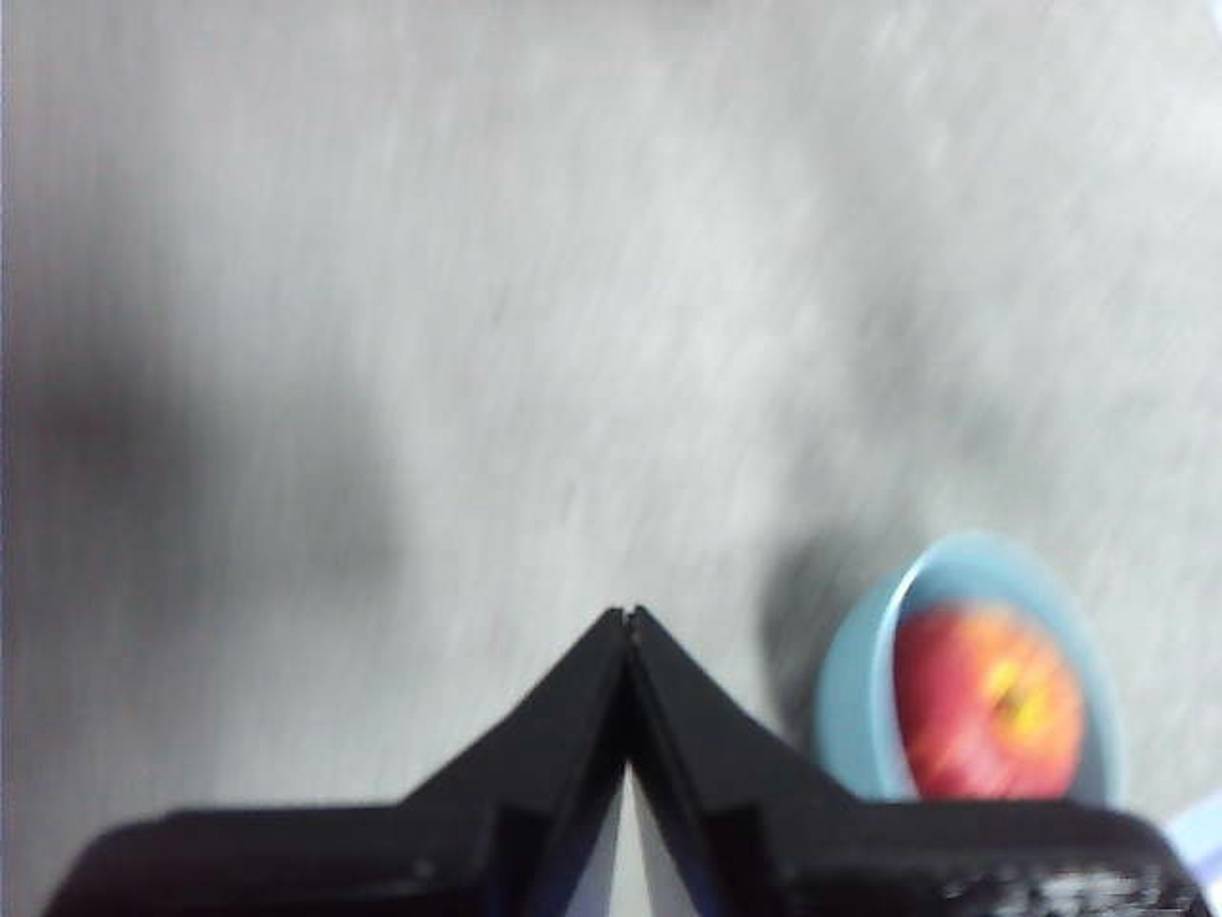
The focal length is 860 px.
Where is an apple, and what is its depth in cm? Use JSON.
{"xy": [990, 705], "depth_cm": 28.4}
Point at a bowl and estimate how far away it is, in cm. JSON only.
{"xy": [969, 564], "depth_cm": 32.2}
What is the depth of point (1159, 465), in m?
0.523
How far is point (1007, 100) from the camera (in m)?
0.566
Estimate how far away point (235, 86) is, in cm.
28.6
